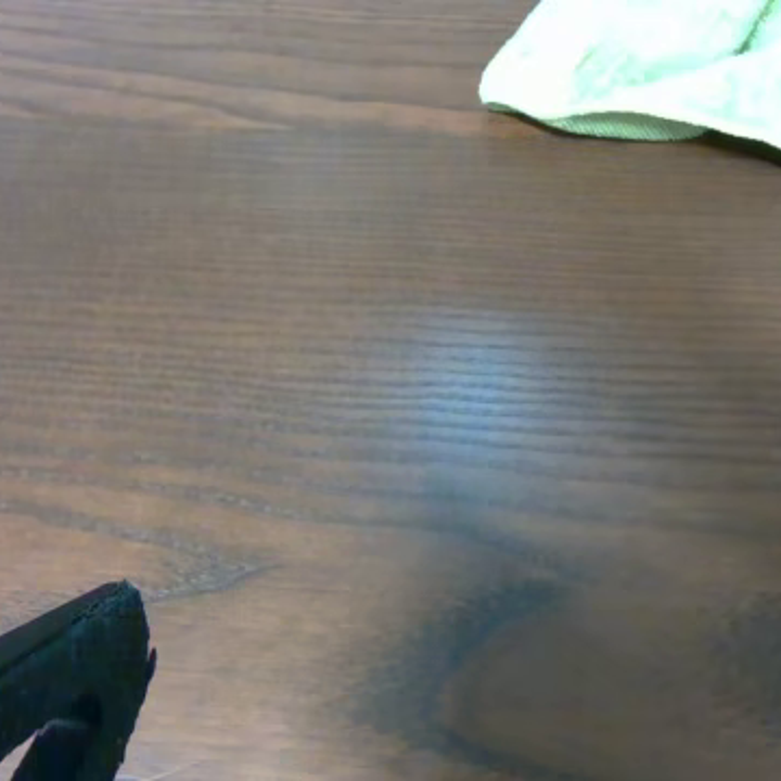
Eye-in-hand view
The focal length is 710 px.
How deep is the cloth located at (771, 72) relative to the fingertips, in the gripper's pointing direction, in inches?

Approx. 8.5 in.

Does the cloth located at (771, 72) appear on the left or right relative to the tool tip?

Right, I think.

